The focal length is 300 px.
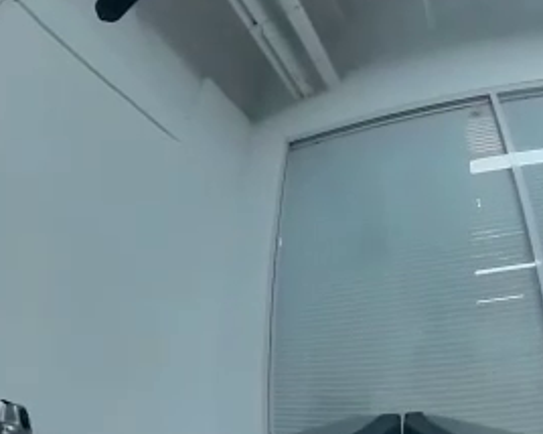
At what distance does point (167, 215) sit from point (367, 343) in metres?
0.93

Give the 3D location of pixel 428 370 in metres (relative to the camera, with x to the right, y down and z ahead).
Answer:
(0.476, 0.498, 0.814)

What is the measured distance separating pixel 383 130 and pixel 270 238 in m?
0.72

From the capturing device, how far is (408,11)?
1.71 metres

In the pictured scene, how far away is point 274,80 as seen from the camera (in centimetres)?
204.9

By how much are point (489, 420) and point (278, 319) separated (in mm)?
885

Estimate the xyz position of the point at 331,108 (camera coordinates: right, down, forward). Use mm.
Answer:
(288, -581, 1614)

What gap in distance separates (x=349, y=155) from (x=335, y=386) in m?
1.01

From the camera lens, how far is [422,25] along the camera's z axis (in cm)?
157.0

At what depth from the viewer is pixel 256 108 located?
6.551ft

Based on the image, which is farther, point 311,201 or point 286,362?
point 311,201

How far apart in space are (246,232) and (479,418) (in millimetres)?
1261

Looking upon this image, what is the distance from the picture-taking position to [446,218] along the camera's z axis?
1000 millimetres

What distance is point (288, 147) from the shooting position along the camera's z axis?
1674mm

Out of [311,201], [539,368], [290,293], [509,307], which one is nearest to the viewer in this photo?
[539,368]

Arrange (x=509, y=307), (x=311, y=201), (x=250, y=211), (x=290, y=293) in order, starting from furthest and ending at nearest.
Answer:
1. (x=250, y=211)
2. (x=311, y=201)
3. (x=290, y=293)
4. (x=509, y=307)

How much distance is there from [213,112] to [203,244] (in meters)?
0.70

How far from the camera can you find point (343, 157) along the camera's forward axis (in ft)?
4.69

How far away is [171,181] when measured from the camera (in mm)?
1376

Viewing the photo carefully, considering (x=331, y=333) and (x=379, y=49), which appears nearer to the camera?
(x=331, y=333)

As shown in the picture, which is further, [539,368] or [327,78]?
[327,78]

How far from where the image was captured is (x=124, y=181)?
1.20 meters

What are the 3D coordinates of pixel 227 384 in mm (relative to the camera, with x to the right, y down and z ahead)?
(-222, 683, 1236)
